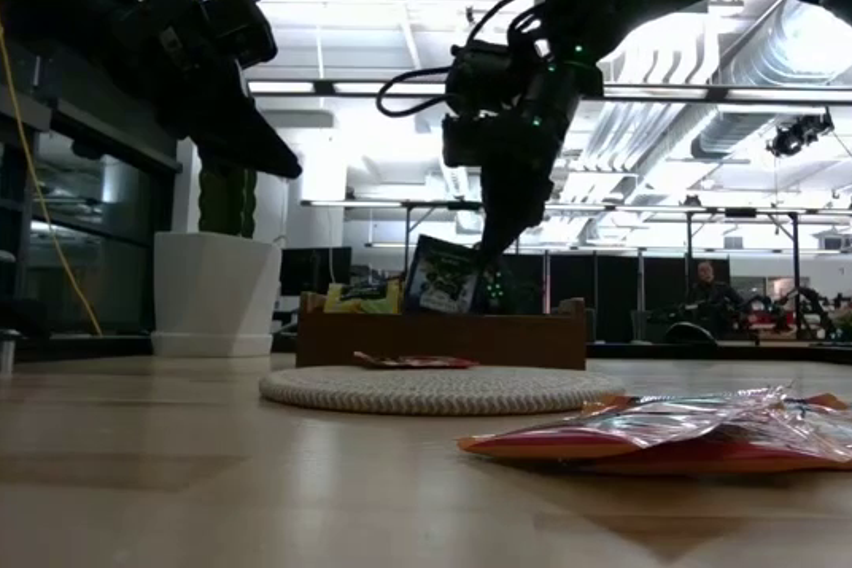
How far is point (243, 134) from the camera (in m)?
0.365
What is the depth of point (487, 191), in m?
0.471
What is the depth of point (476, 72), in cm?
51.3
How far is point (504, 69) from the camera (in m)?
0.504
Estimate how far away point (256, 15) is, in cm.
38.4
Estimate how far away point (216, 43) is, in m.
0.386
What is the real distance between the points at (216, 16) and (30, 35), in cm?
13.3
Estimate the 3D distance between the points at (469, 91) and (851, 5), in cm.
34.7
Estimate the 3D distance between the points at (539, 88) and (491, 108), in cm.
6.1
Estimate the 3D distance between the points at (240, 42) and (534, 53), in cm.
26.3
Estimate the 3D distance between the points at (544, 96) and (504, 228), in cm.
13.0
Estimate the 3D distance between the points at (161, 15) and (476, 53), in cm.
29.3
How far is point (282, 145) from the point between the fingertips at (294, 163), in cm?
1.7
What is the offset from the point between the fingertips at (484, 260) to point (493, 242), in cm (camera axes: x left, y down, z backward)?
-0.9, -1.6, 0.6
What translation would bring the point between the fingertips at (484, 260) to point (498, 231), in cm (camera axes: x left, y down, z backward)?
-1.3, -2.6, 0.7
